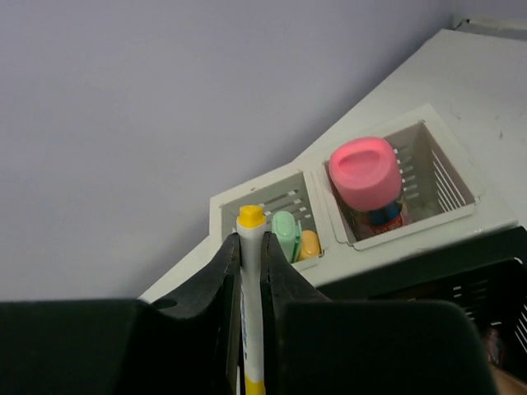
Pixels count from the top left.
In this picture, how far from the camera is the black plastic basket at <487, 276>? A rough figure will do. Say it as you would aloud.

Sixteen centimetres

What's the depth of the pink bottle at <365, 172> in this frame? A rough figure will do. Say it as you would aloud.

Nineteen centimetres

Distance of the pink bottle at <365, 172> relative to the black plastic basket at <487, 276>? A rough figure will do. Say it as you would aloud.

Eight centimetres

